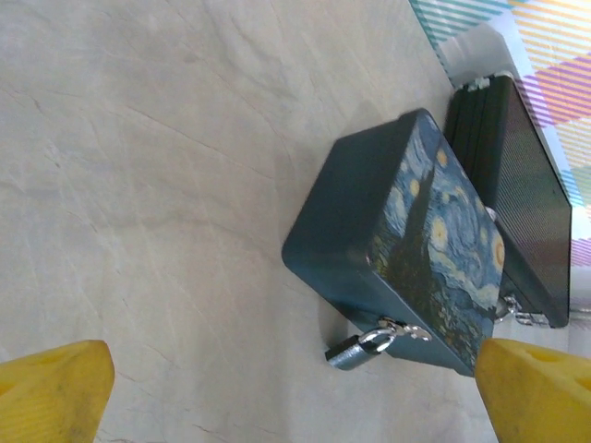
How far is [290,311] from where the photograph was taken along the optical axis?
24.9 centimetres

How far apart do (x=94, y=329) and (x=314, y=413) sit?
0.533 feet

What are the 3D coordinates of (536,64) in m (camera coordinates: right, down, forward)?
(0.294, -0.189, 0.427)

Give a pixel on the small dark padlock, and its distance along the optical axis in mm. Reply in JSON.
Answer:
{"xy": [355, 349], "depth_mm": 252}

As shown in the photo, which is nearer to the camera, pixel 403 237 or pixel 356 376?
pixel 403 237

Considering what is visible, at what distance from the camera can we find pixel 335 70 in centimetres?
30.6

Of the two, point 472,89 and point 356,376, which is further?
point 472,89

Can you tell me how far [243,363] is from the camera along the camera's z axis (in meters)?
0.220

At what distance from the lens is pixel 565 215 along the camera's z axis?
52.6cm

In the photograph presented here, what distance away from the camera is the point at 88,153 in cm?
17.3

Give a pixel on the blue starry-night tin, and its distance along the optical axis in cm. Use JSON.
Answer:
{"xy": [406, 240], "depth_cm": 21.6}

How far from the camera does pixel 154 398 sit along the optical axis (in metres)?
0.183

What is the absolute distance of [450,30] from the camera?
1.420 feet

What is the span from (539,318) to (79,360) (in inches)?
21.73

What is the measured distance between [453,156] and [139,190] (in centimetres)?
21.7

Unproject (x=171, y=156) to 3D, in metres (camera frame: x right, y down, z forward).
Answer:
(-0.066, -0.037, 0.201)

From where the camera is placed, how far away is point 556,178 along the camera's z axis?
0.509 meters

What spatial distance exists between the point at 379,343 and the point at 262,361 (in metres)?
0.087

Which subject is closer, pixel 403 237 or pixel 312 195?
pixel 403 237
